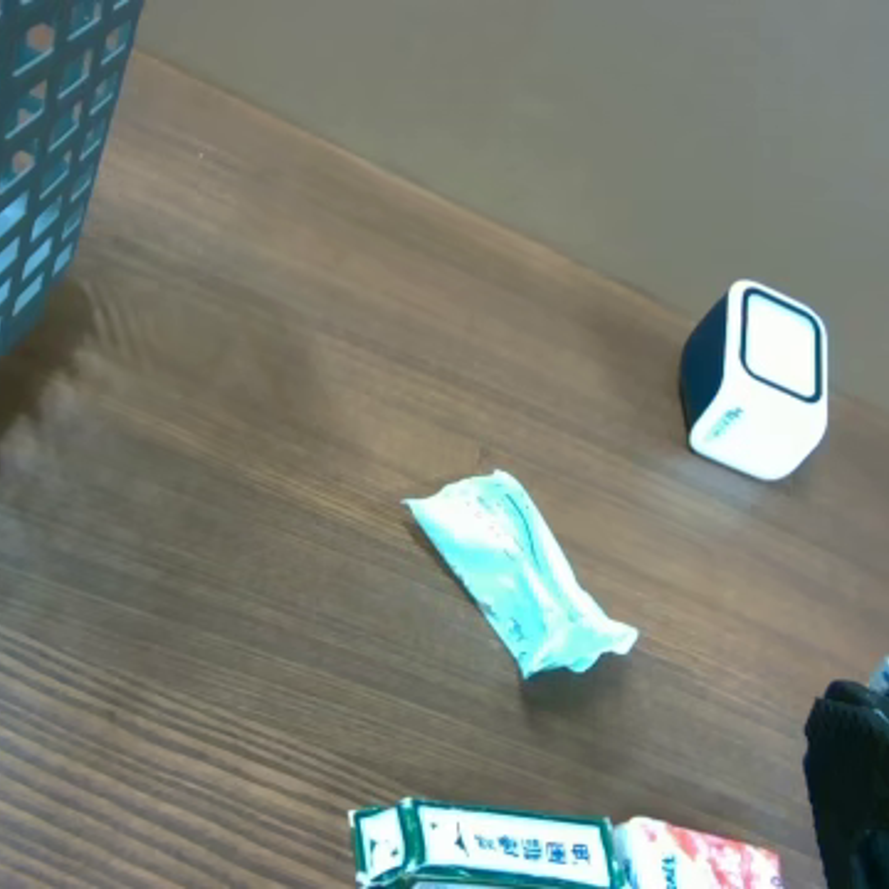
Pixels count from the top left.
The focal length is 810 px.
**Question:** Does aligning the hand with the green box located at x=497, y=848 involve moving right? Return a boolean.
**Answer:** True

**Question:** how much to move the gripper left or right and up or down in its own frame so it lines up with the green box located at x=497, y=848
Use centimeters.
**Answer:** 3.9 cm right and 20.3 cm down.

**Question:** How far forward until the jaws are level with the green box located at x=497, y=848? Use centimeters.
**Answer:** Approximately 13.8 cm.

